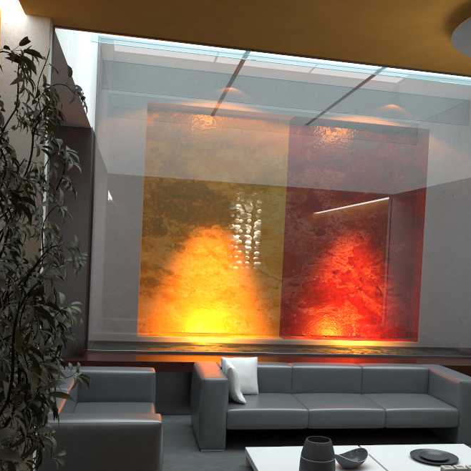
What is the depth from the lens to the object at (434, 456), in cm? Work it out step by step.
Opposite edges: (419, 454), (448, 456)
Physical size parallel to the image plane ≈ 23.8 cm
Apparent size = √((448 − 419)² + (456 − 454)²) = 29 px
Focal length ≈ 630 px
Distance from the camera = focal length × physical size / apparent size = 630 × 23.8 / 29 = 517.0 cm
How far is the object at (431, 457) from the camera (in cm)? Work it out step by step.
Opposite edges: (410, 454), (458, 458)
Physical size parallel to the image plane ≈ 40.2 cm
Apparent size = √((458 − 410)² + (458 − 454)²) = 48 px
Distance from the camera = focal length × physical size / apparent size = 630 × 40.2 / 48 = 527.6 cm
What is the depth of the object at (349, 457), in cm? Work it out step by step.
Opposite edges: (338, 462), (367, 453)
Physical size parallel to the image plane ≈ 24.5 cm
Apparent size = √((367 − 338)² + (462 − 453)²) = 30 px
Distance from the camera = focal length × physical size / apparent size = 630 × 24.5 / 30 = 514.5 cm
